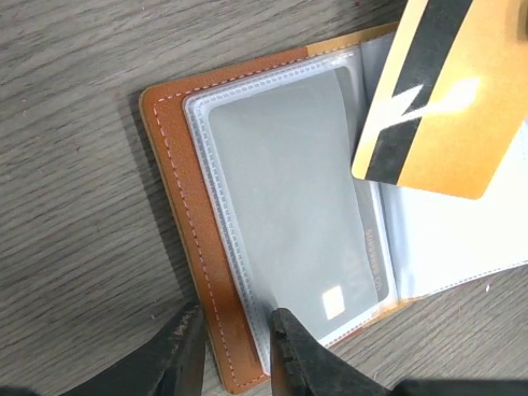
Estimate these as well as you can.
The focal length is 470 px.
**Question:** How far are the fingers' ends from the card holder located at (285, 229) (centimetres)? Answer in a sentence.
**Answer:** Measured from the fingertips, the card holder located at (285, 229) is 3.1 centimetres away.

